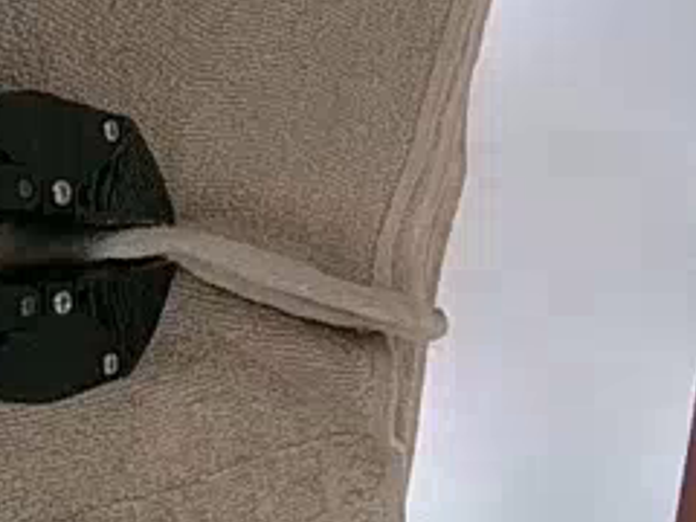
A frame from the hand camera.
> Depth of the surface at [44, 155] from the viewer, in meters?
Estimated at 0.140 meters.
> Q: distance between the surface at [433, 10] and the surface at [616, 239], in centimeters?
About 18.0 centimeters.
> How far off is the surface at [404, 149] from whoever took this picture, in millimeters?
255 millimeters from the camera.
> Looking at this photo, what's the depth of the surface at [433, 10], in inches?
It's 10.0 inches away.
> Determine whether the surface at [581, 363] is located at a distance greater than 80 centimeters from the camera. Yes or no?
no
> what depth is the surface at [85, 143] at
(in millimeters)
Estimated at 150 millimeters.
